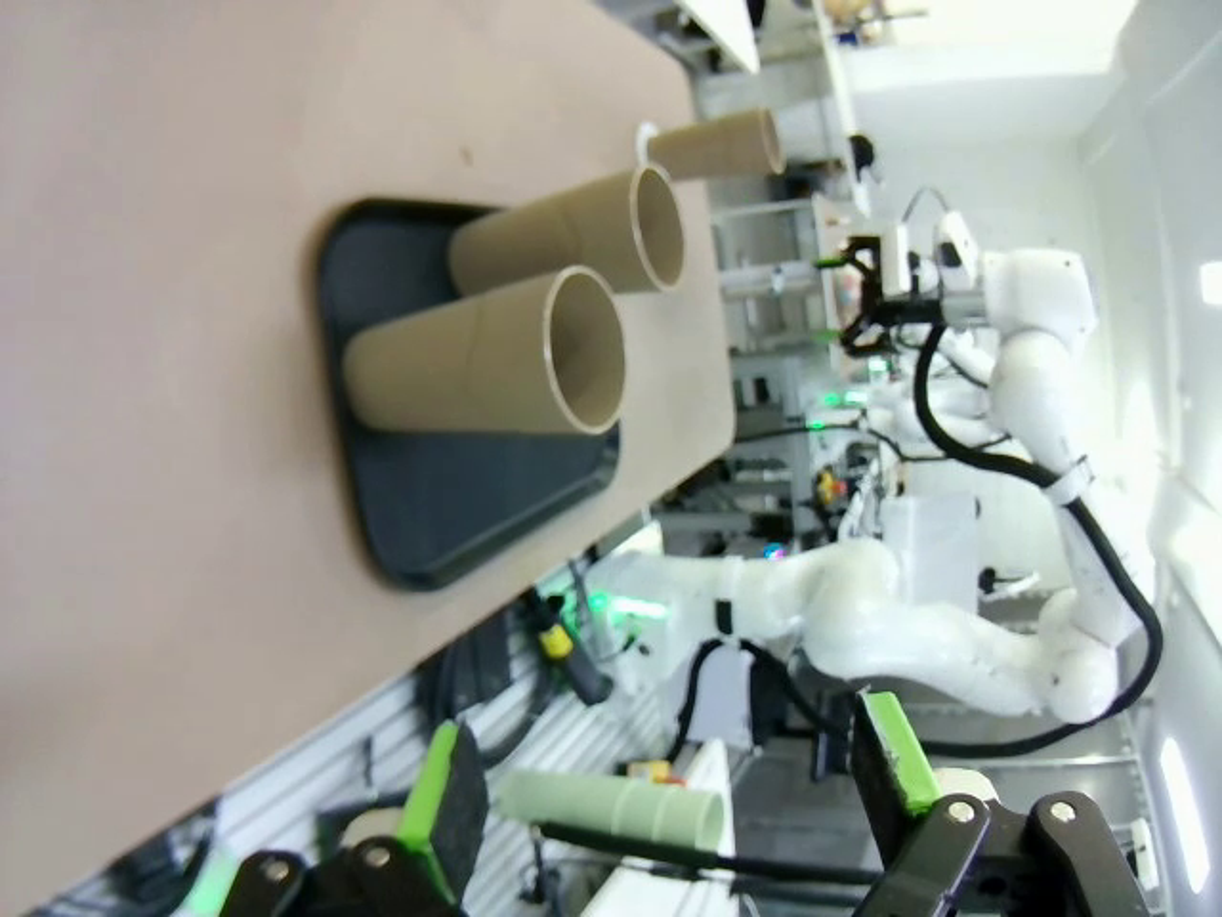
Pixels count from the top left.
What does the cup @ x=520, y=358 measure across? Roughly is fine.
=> 7 cm, roughly.
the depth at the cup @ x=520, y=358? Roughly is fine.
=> Depth: 32 cm.
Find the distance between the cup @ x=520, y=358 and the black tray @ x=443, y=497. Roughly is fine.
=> Straight line: 19 cm.
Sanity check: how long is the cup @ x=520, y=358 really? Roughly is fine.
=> I make the cup @ x=520, y=358 about 17 cm.
